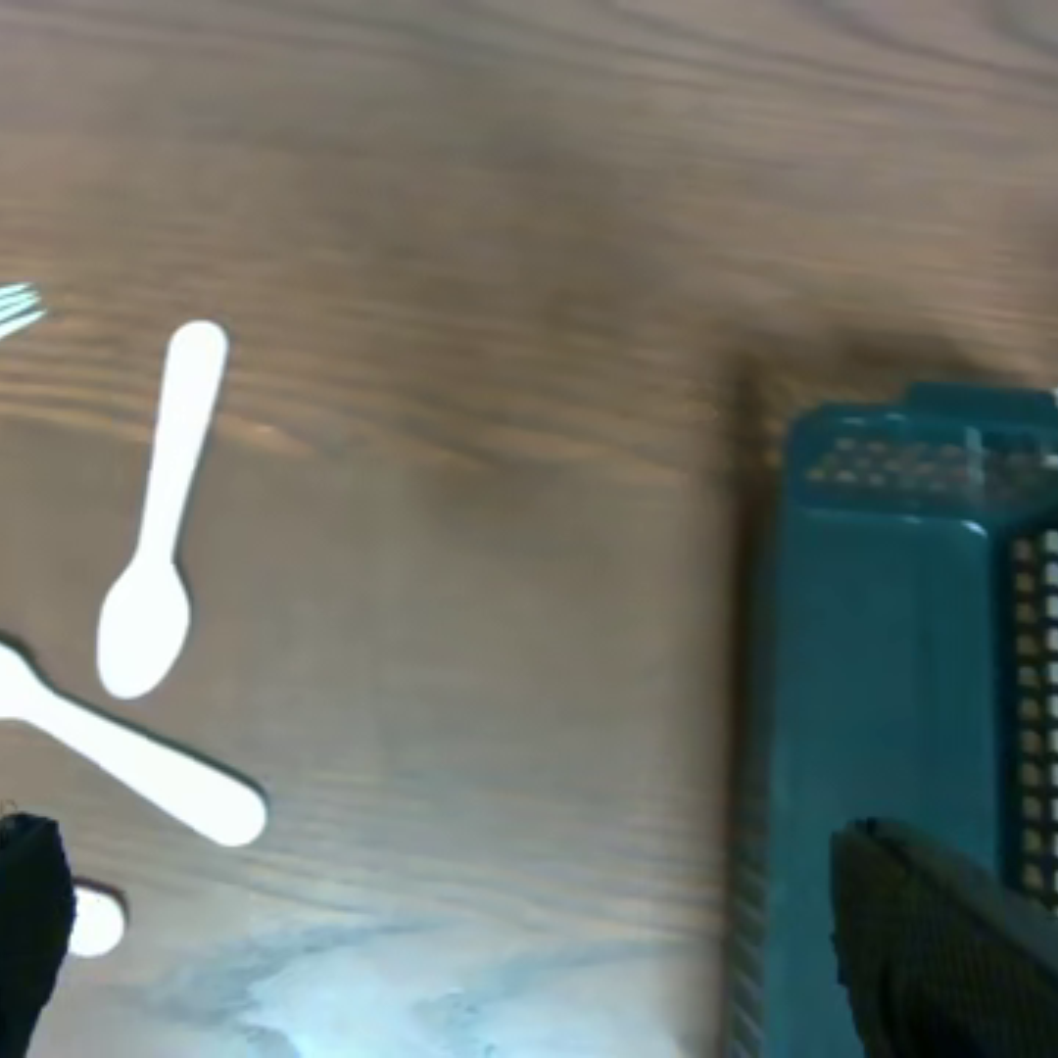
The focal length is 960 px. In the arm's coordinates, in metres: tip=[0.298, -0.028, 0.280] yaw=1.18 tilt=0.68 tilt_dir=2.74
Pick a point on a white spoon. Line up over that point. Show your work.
White spoon: pixel (145, 606)
Going straight down, the gripper lands at: (422, 777)
Offset right in the picture ≈ -0.114 m
Offset up in the picture ≈ 0.067 m
Picture right, in the arm's axes = (cos(yaw), sin(yaw)) = (cos(1.18), sin(1.18)) = (0.381, 0.925)
Picture up, in the arm's axes = (-sin(yaw), cos(yaw)) = (-0.925, 0.381)
Move = offset right × picture right + offset up × picture up = -0.114 × (0.381, 0.925) + 0.067 × (-0.925, 0.381) = (-0.105, -0.080) m
Goal = tip + move = (0.298, -0.028) + (-0.105, -0.080) = (0.193, -0.108) m
Distance to move = √((-0.105)² + (-0.080)²) = 0.132 m
Already lined up (within 0.02 m)? 0.132 ≥ 0.02, so no
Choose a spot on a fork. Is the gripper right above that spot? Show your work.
Fork: pixel (1, 310)
Going straight down, the gripper lands at: (422, 777)
Offset right in the picture ≈ -0.188 m
Offset up in the picture ≈ 0.196 m
Picture right, in the arm's axes = (cos(yaw), sin(yaw)) = (cos(1.18), sin(1.18)) = (0.381, 0.925)
Picture up, in the arm's axes = (-sin(yaw), cos(yaw)) = (-0.925, 0.381)
Move = offset right × picture right + offset up × picture up = -0.188 × (0.381, 0.925) + 0.196 × (-0.925, 0.381) = (-0.253, -0.099) m
Goal = tip + move = (0.298, -0.028) + (-0.253, -0.099) = (0.045, -0.127) m
Distance to move = √((-0.253)² + (-0.099)²) = 0.272 m
Lined up (within 0.02 m)? 0.272 ≥ 0.02, so no
